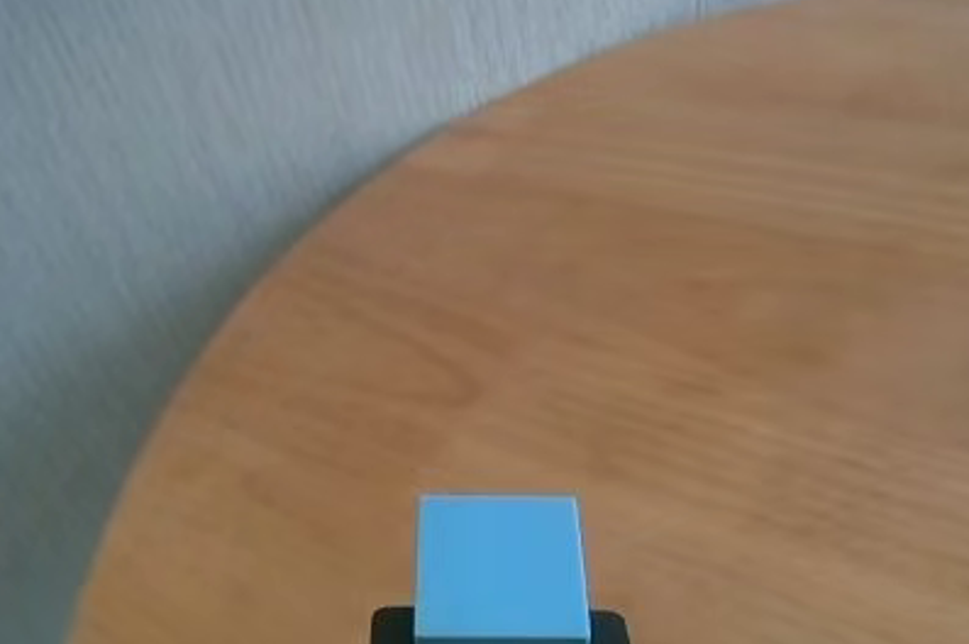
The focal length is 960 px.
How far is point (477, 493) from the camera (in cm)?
27.5
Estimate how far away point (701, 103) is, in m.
0.397
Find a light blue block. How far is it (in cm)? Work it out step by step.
Location: (501, 559)
Edge pixels: (416, 604), (587, 604)
Span in the image = 587 - 416 = 171 px
Physical span ~ 3.0 cm
Depth = focal length * physical span / span in the image = 960 * 3.0 / 171 = 16.8 cm
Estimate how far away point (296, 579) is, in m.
0.266
